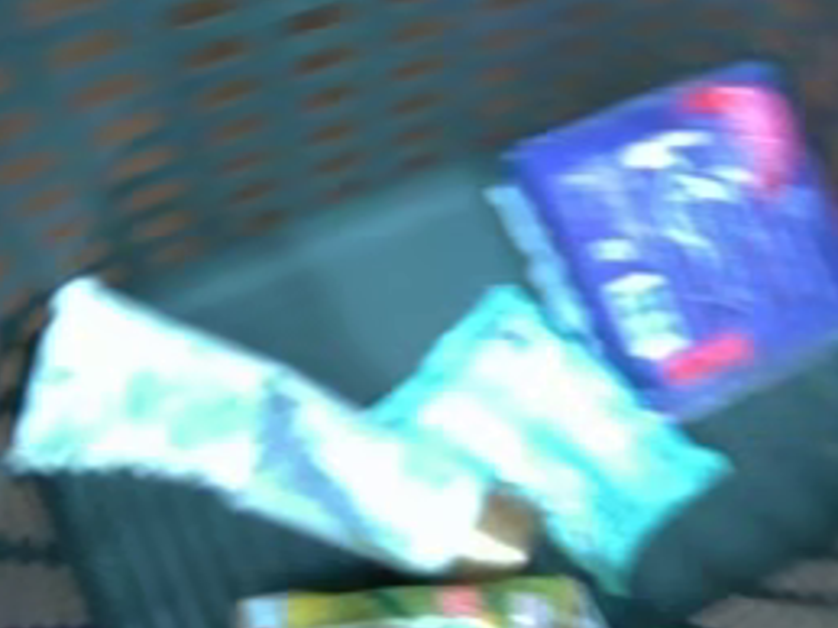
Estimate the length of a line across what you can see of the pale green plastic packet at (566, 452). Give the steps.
Physical span ≈ 12.9 cm
Opposite edges: (436, 344), (658, 528)
Apparent span = √((658 − 436)² + (528 − 344)²) = 288 px
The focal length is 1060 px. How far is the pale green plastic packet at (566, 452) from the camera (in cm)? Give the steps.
Distance from the camera = focal length × physical span ÷ apparent span = 1060 × 12.9 ÷ 288 = 47.5 cm
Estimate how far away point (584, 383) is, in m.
0.457
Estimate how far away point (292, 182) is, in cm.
43.0
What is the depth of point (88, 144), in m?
0.343
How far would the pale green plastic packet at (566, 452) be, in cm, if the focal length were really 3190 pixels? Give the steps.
Distance from the camera = focal length × physical span ÷ apparent span = 3190 × 12.9 ÷ 288 = 142.9 cm
